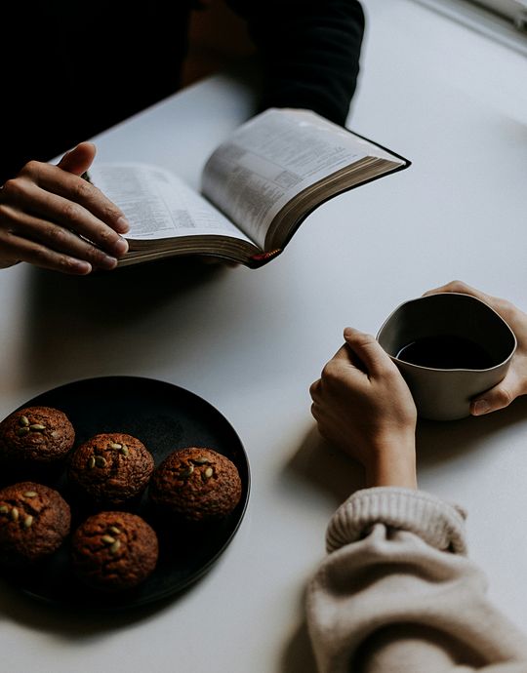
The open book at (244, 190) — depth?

The open book at (244, 190) sits about 919 millimeters away.

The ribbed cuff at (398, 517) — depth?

The ribbed cuff at (398, 517) sits about 683 millimeters away.

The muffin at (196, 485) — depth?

The muffin at (196, 485) sits about 719 millimeters away.

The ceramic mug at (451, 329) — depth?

The ceramic mug at (451, 329) sits about 803 millimeters away.

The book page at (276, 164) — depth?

The book page at (276, 164) sits about 912 millimeters away.

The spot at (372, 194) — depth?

The spot at (372, 194) sits about 1002 millimeters away.

